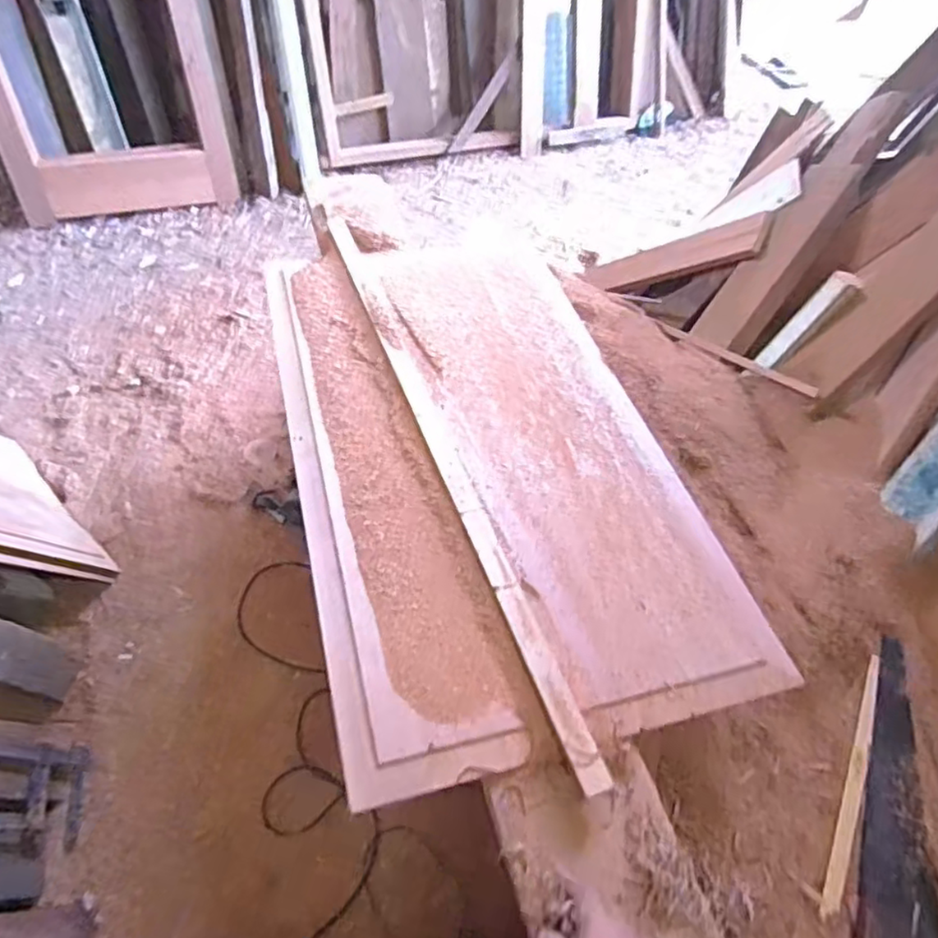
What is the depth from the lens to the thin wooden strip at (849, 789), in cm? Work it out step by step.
Edge pixels: (879, 657), (826, 919)
Real span parallel to the image plane ≈ 39.2 cm
Apparent span = √((879 - 826)² + (919 - 657)²) = 267 px
Focal length ≈ 660 px
Distance from the camera = focal length · real span / apparent span = 660 · 39.2 / 267 = 96.9 cm
